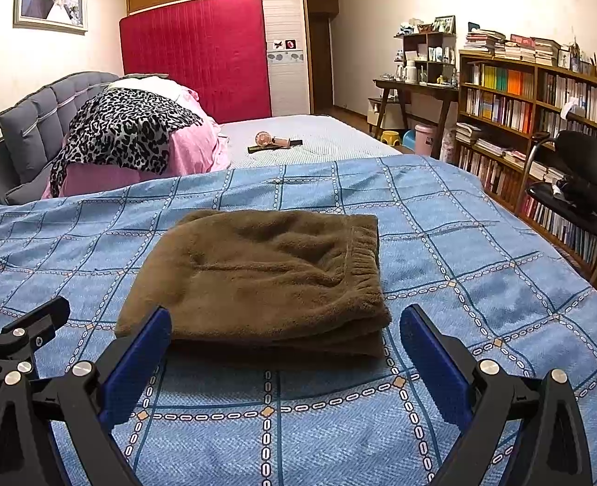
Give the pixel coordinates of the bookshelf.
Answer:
(542,110)

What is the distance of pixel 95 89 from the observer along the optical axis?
1.621 m

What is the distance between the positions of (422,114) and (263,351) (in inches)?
140.51

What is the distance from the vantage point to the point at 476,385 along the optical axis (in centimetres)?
6.8

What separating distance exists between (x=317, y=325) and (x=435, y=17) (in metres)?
3.557

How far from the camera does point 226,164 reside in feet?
4.622

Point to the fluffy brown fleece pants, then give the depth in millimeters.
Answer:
(261,279), 309 millimeters

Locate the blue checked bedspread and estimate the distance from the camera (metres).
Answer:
(449,259), 0.415 metres

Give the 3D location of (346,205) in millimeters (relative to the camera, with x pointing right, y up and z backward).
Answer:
(100, 77, -574)

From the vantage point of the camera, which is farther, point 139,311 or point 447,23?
point 447,23

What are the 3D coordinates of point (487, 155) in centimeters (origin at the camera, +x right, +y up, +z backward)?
(167.0, 72.9, -199.4)

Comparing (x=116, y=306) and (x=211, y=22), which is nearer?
(x=116, y=306)

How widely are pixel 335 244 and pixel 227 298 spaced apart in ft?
0.463

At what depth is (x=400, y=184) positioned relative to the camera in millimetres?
623

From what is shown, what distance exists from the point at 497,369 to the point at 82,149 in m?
1.348

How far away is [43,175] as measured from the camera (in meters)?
1.051

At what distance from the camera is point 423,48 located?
8.317 ft

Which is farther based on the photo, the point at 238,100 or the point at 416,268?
the point at 238,100

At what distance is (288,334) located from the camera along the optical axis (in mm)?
254

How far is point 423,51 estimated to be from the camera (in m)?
2.556
